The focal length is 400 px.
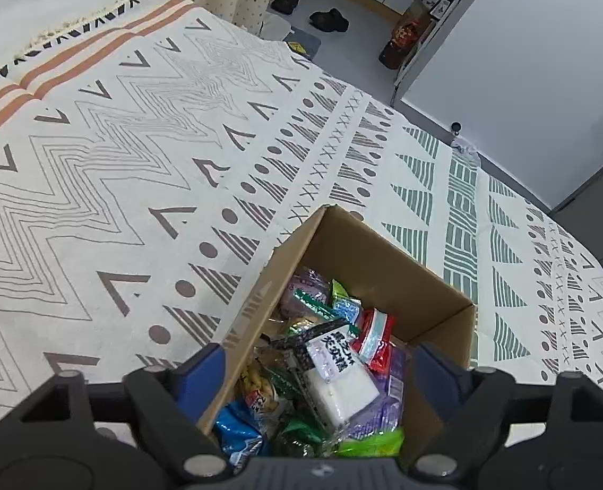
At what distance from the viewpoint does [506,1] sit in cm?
107.5

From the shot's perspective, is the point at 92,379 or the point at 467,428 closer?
the point at 467,428

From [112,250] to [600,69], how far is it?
5.443 ft

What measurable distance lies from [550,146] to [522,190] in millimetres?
250

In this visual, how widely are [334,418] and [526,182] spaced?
5.622 ft

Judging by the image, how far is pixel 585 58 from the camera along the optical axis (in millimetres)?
1082

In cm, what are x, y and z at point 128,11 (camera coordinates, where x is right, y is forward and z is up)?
(-28.9, 52.4, 38.5)

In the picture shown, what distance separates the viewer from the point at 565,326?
20.02 inches

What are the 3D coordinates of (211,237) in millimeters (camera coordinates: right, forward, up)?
(-82, 355, 7)

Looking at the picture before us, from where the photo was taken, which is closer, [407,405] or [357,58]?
[407,405]

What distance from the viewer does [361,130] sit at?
1.864 feet

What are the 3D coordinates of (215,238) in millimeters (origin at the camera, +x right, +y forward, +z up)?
(-78, 356, 7)

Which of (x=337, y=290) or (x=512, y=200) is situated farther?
(x=512, y=200)

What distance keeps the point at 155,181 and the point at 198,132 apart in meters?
0.098

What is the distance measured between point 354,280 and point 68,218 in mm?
258

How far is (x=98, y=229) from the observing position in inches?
12.27

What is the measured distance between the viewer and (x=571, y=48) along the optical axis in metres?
1.083

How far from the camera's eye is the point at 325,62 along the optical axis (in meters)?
1.592

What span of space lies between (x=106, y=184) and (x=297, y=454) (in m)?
0.287

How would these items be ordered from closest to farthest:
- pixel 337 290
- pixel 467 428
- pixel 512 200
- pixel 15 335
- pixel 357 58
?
1. pixel 467 428
2. pixel 15 335
3. pixel 337 290
4. pixel 512 200
5. pixel 357 58

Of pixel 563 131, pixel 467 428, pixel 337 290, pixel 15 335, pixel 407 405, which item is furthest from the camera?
pixel 563 131

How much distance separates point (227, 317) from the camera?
1.036 ft

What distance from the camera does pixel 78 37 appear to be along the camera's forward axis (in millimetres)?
447
